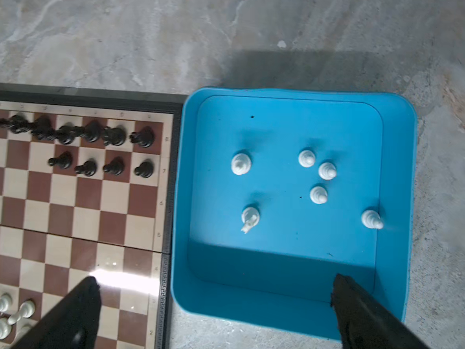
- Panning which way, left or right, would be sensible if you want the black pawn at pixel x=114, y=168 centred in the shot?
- Left
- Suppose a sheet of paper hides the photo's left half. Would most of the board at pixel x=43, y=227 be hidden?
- Yes
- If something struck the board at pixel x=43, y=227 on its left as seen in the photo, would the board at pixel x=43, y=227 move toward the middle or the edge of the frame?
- The middle
